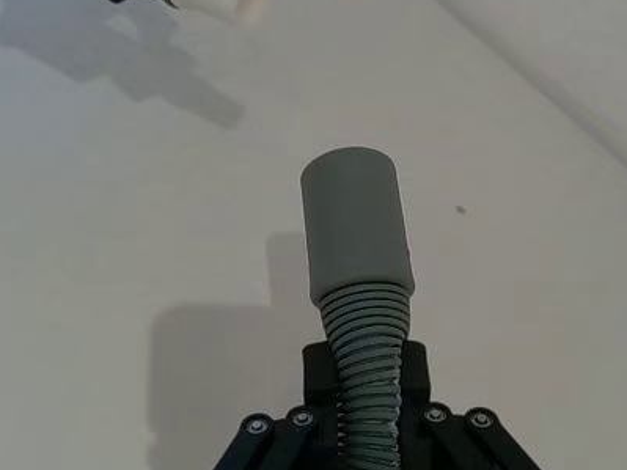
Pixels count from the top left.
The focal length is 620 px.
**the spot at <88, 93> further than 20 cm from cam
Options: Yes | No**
Yes

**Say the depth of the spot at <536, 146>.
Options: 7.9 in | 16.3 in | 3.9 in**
16.3 in

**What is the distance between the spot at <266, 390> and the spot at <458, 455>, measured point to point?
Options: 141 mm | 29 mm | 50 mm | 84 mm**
141 mm

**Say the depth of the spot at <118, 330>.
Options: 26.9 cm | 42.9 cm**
26.9 cm

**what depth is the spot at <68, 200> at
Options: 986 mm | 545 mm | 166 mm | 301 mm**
301 mm

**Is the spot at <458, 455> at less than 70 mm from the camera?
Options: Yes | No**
No

